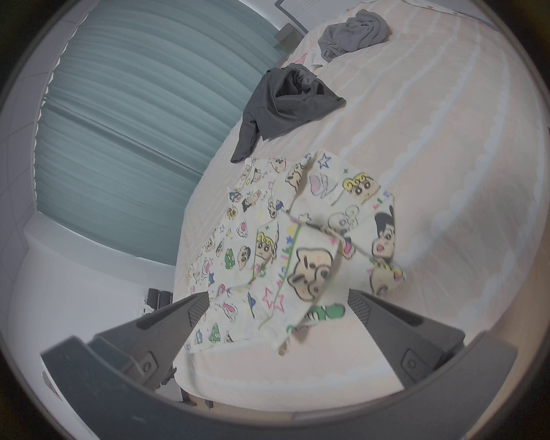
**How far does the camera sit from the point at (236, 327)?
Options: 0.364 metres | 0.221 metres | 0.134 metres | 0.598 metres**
0.221 metres

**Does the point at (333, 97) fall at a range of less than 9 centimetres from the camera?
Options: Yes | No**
No

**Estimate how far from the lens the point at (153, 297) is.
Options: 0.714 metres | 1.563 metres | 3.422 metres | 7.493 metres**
1.563 metres

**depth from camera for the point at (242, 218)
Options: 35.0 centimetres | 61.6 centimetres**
35.0 centimetres

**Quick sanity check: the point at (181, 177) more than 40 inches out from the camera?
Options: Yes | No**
Yes

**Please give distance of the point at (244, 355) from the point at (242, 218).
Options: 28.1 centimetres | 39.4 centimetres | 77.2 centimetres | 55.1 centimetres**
28.1 centimetres

